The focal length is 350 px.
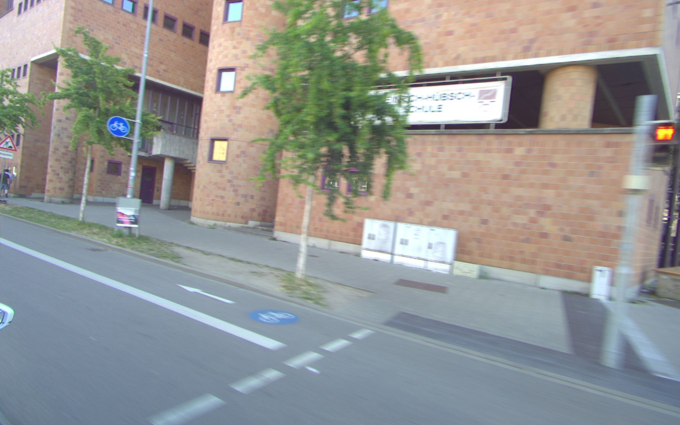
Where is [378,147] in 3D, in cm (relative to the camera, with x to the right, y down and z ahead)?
(76, -145, 710)

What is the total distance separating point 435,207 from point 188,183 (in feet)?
76.5

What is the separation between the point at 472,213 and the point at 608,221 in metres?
3.53

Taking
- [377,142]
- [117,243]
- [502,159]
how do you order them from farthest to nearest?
[502,159], [117,243], [377,142]

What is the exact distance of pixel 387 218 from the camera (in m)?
12.7

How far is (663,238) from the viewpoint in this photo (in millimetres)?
15729

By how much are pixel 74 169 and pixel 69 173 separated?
1.19ft

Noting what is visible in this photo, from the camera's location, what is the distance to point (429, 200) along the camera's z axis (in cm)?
1195

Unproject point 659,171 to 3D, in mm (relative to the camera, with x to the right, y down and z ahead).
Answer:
(4150, -633, 4566)

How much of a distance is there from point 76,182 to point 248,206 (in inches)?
655

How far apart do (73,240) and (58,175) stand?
13.8 metres

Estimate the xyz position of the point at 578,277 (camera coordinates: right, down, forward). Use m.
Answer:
(6.67, 1.51, 9.83)

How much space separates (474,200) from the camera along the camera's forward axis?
11.2 metres

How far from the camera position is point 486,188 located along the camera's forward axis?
36.4 feet

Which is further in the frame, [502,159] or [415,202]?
[415,202]

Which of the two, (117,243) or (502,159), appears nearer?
(117,243)

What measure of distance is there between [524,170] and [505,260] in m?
2.69

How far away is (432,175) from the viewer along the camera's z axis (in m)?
11.9

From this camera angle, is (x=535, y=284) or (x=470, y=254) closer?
(x=535, y=284)

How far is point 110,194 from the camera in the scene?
2515cm

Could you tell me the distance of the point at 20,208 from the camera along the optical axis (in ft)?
54.2

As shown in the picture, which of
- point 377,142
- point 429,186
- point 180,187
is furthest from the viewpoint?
point 180,187

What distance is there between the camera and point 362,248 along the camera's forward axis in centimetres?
1293
